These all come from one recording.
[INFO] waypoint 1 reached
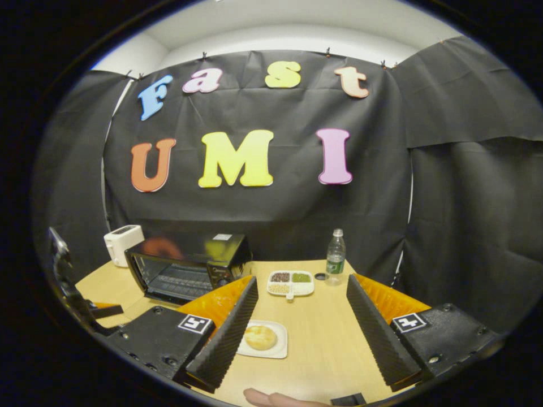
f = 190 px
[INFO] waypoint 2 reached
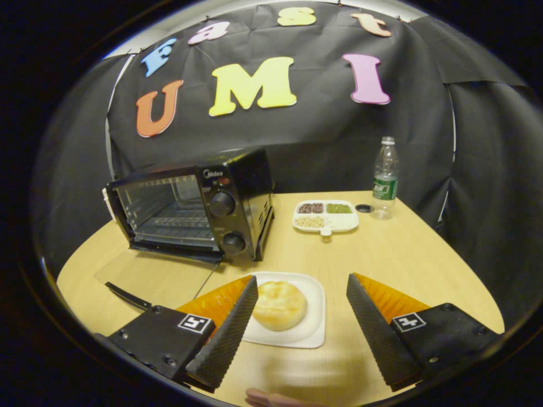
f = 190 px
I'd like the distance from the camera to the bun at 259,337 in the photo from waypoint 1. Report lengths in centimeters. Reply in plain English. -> Looks like 27.8 centimeters.
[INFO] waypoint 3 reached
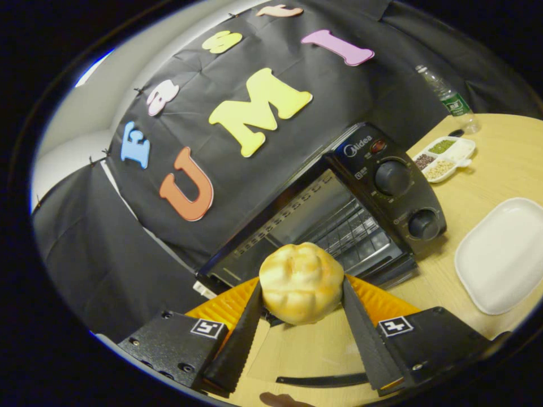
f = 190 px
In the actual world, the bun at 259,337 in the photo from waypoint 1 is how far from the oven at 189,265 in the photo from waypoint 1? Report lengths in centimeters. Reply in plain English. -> It's about 24.0 centimeters.
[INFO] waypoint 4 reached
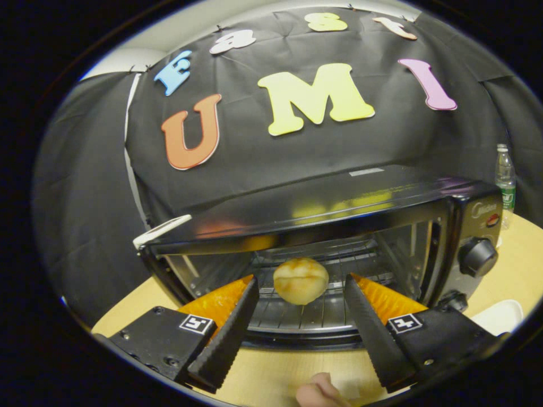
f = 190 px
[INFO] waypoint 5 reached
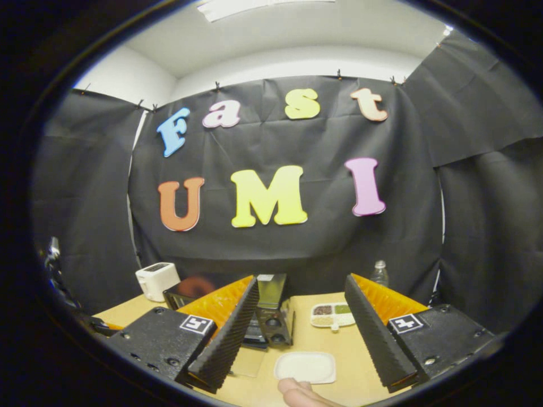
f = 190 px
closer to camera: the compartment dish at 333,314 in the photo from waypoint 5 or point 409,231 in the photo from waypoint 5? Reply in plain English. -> The compartment dish at 333,314 in the photo from waypoint 5 is the nearer one.
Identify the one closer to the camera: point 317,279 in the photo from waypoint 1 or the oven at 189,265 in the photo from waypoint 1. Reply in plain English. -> It looks like the oven at 189,265 in the photo from waypoint 1 is nearer.
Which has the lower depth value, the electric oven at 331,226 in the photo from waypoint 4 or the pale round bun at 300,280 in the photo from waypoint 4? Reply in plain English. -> It's the electric oven.
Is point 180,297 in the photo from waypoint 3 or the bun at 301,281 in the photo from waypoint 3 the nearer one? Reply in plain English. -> It's the bun at 301,281 in the photo from waypoint 3.
